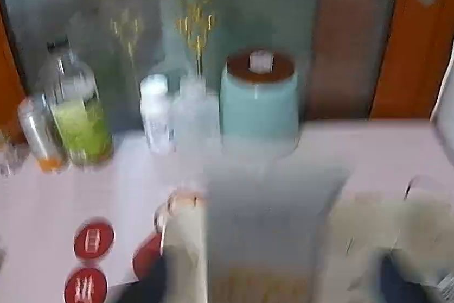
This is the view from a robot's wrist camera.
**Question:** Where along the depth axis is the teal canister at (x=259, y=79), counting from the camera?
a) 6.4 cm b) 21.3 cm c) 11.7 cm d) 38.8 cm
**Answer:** d)

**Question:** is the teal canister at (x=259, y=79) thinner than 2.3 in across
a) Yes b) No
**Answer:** b)

